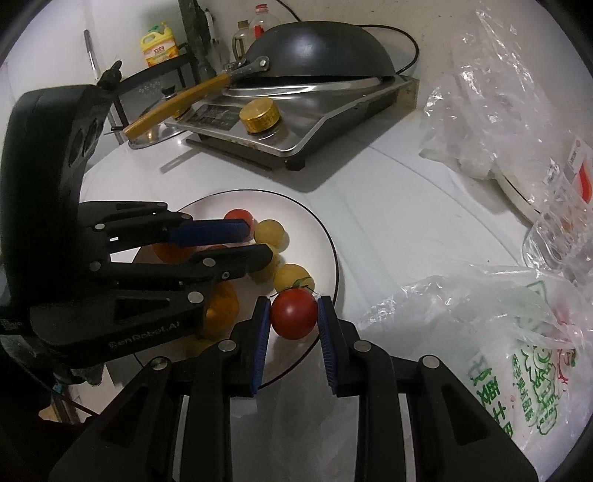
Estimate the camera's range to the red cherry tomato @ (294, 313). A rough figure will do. 11 centimeters
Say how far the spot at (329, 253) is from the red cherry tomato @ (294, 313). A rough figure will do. 6 centimeters
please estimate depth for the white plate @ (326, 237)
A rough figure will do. 16 centimeters
